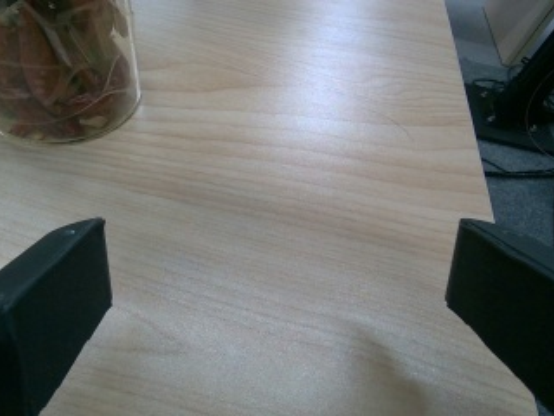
### I want to know how far point [485, 368] is from the camera.
116 millimeters

### checking depth order, point [407, 328] or point [418, 103] nearer the camera?
point [407, 328]

### Judging from the image, how far is point [516, 396] from point [201, 148]?
132 millimeters

### Which sits further from the lens, point [61, 305] or point [201, 148]?
point [201, 148]

### Determine the distance from point [407, 328] to point [61, 305].
98 millimeters

